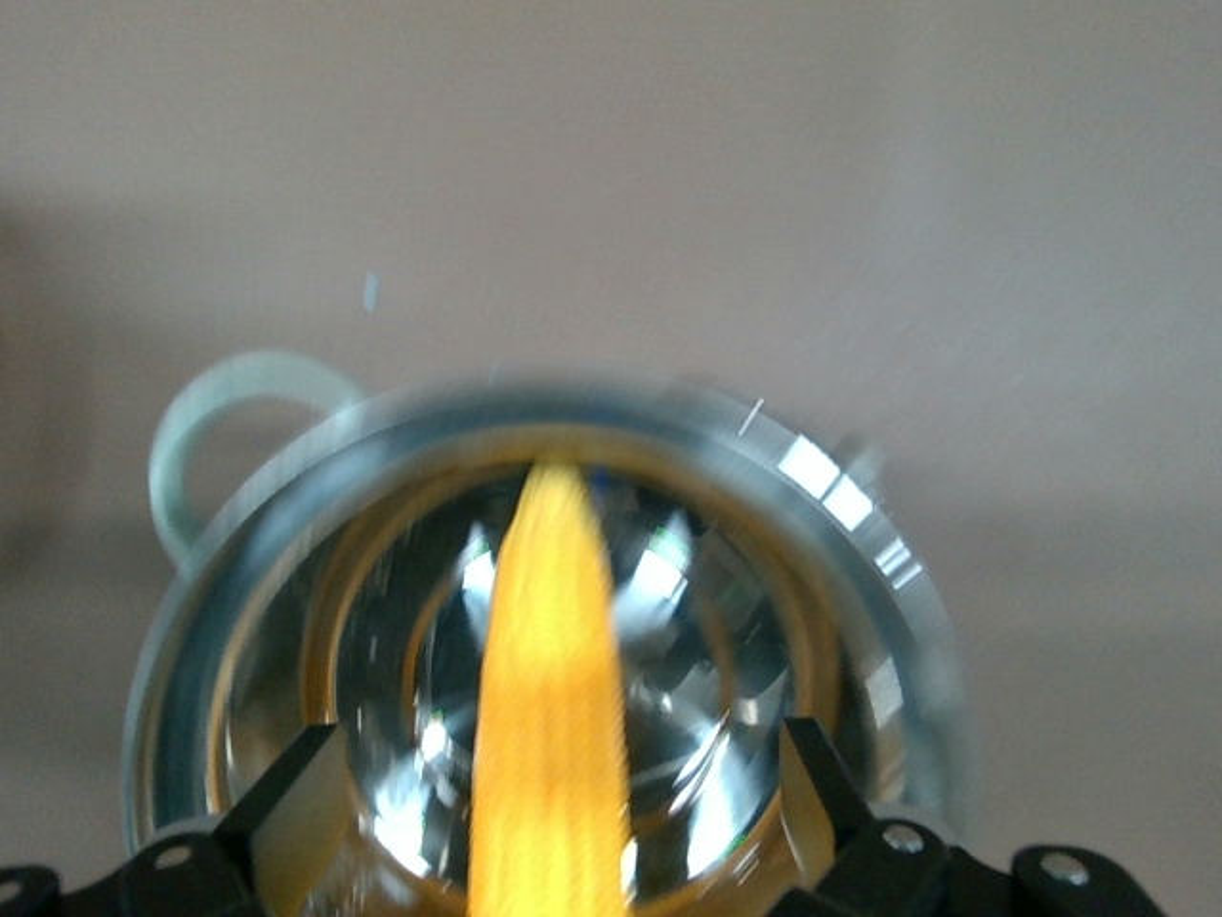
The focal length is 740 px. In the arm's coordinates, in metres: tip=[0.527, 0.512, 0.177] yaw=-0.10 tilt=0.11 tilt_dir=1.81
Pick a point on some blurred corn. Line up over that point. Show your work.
Blurred corn: at (554, 669)
Going straight down, the gripper lands at: (573, 706)
Gap right in the picture ≈ -0.005 m
Gap up in the picture ≈ 0.008 m
Picture right, in the arm's axes = (cos(yaw), sin(yaw)) = (cos(-0.10), sin(-0.10)) = (0.995, -0.100)
Picture up, in the arm's axes = (-sin(yaw), cos(yaw)) = (0.100, 0.995)
Move = gap right * picture right + gap up * picture up = -0.005 * (0.995, -0.100) + 0.008 * (0.100, 0.995) = (-0.004, 0.008) m
New position = tip + move = (0.527, 0.512) + (-0.004, 0.008) = (0.523, 0.520) m
Length of the move = sqrt((-0.004)^2 + 0.008^2) = 0.009 m
Lined up before the move (within 0.02 m)? 0.009 < 0.02, so yes
